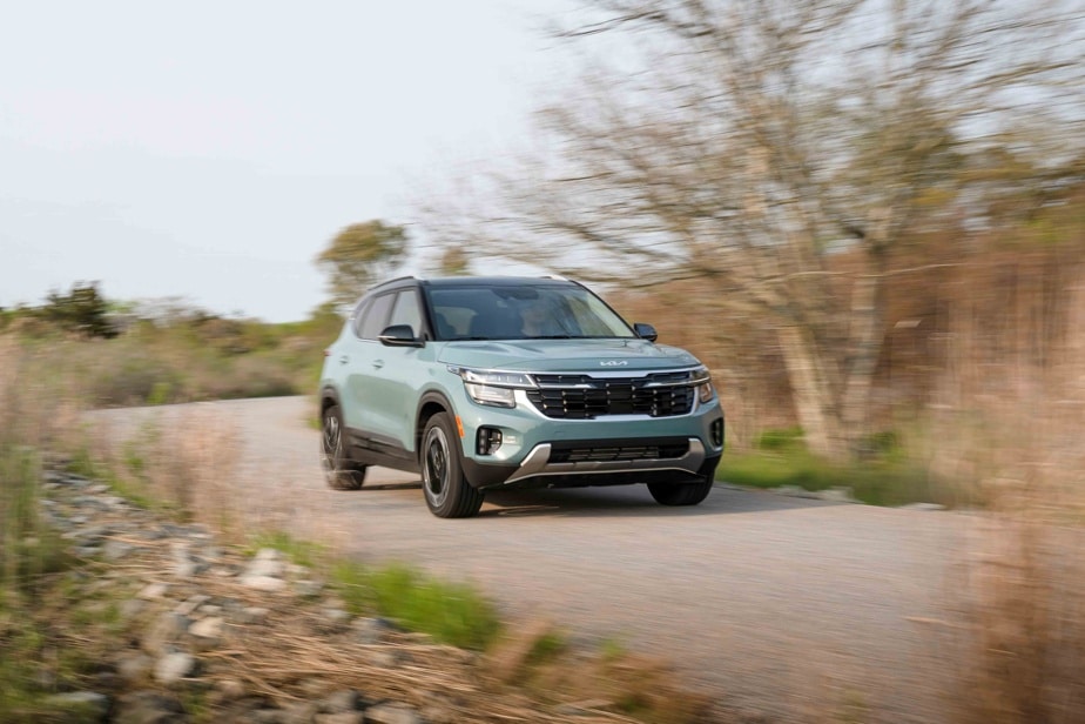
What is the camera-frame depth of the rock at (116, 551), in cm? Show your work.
Opposite edges: (102, 547), (132, 549)
Physical size across the view ≈ 16.9 cm
Apparent size = √((132 - 102)² + (549 - 547)²) = 30 px
Focal length ≈ 1360 px
Distance = focal length × physical size / apparent size = 1360 × 16.9 / 30 = 766.1 cm
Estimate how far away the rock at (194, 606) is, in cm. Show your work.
Opposite edges: (176, 614), (207, 595)
Physical size across the view ≈ 17.0 cm
Apparent size = √((207 - 176)² + (614 - 595)²) = 36 px
Distance = focal length × physical size / apparent size = 1360 × 17.0 / 36 = 642.2 cm
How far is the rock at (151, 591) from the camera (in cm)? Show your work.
Opposite edges: (139, 592), (166, 592)
Physical size across the view ≈ 13.2 cm
Apparent size = 166 - 139 = 27 px
Distance = focal length × physical size / apparent size = 1360 × 13.2 / 27 = 664.9 cm
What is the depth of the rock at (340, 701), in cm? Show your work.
Opposite edges: (321, 704), (360, 698)
Physical size across the view ≈ 14.5 cm
Apparent size = √((360 - 321)² + (704 - 698)²) = 39 px
Distance = focal length × physical size / apparent size = 1360 × 14.5 / 39 = 505.6 cm
